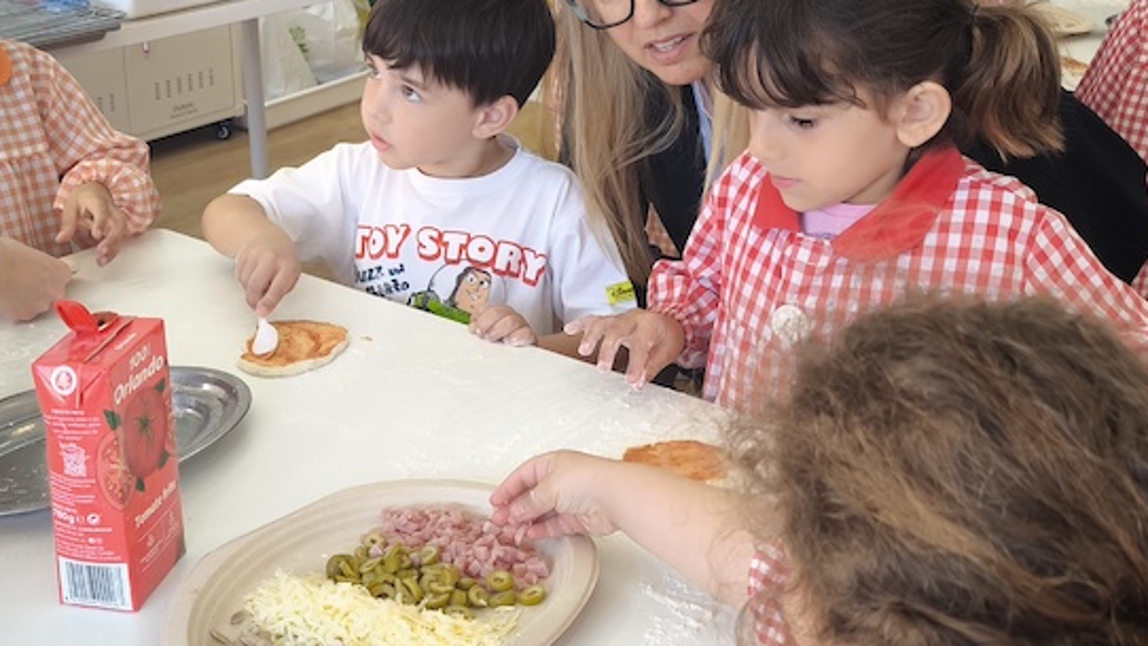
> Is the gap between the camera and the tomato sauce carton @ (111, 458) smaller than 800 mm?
no
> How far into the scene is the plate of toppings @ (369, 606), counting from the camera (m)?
around 1.427 m
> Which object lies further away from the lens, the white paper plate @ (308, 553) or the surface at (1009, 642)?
the white paper plate @ (308, 553)
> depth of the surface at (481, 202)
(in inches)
around 87.3 in
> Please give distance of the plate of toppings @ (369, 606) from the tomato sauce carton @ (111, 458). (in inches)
around 8.2 in
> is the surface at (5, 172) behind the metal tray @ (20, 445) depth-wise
yes
